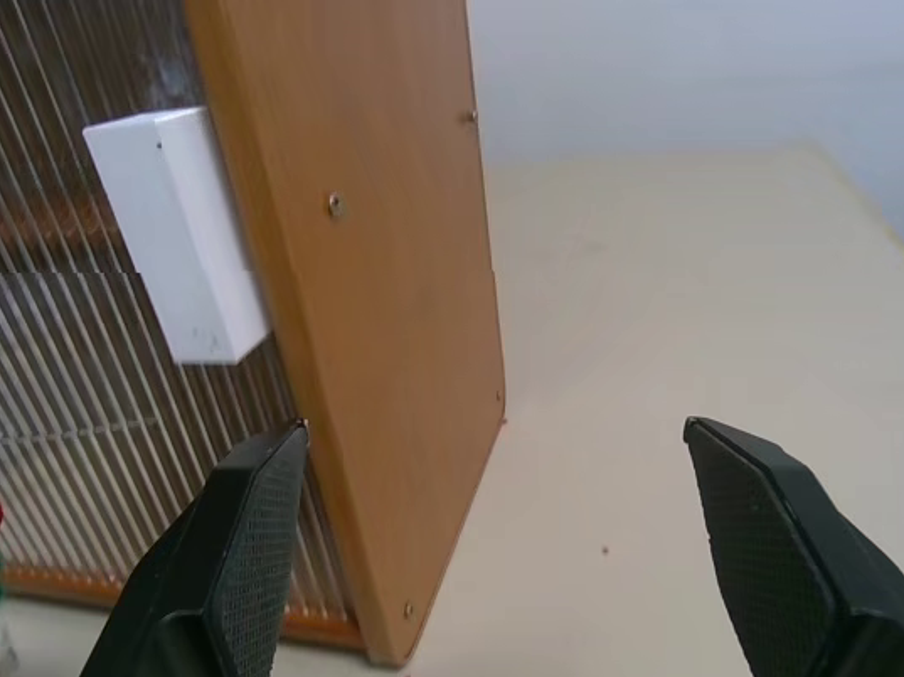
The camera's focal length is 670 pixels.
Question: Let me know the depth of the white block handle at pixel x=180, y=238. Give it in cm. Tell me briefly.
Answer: Looking through the camera, the white block handle at pixel x=180, y=238 is about 13.7 centimetres away.

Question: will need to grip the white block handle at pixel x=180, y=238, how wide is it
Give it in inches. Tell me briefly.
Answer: The white block handle at pixel x=180, y=238 is approximately 1.0 inches in width.

